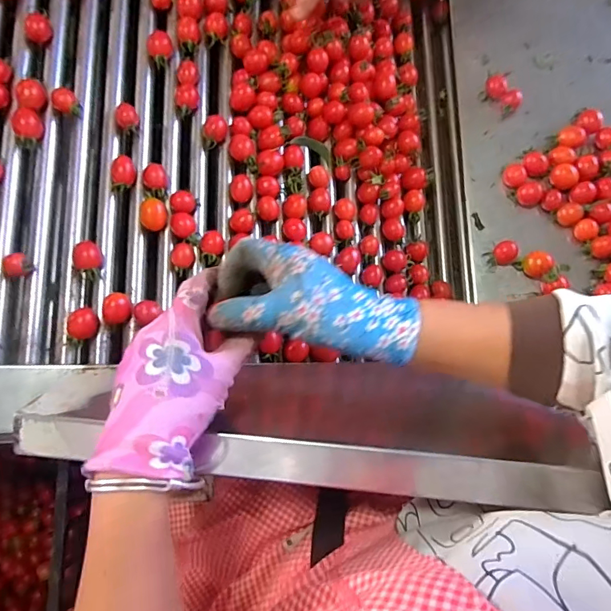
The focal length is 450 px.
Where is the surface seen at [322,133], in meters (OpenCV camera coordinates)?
(0.021, -0.212, 0.552)

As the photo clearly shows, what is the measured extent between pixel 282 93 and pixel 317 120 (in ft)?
0.177

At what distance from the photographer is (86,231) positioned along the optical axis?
18.81 inches

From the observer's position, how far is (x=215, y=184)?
20.51 inches

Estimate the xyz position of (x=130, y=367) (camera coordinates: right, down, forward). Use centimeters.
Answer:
(-11.7, 4.1, 29.9)

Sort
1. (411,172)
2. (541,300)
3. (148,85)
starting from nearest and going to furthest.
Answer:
(541,300), (148,85), (411,172)

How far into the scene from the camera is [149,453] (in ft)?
0.861

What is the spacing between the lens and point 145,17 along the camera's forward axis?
1.726ft

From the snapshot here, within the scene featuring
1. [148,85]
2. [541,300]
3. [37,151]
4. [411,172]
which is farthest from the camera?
[411,172]

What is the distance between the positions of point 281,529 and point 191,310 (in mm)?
273

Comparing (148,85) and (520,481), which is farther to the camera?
(148,85)

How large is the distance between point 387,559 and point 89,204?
44.3cm

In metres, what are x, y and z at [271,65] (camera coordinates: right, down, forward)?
(-0.041, -0.292, 0.545)

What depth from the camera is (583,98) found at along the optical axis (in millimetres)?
540

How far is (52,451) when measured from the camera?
326 millimetres

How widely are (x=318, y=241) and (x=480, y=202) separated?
0.208m

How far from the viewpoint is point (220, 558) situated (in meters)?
0.497

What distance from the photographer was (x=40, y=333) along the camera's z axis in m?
0.445

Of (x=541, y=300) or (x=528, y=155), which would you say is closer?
(x=541, y=300)

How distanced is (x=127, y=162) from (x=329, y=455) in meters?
0.369

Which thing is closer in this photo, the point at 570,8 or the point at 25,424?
the point at 25,424

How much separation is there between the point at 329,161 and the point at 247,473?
39.0 cm

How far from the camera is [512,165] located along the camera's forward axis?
53.1 cm
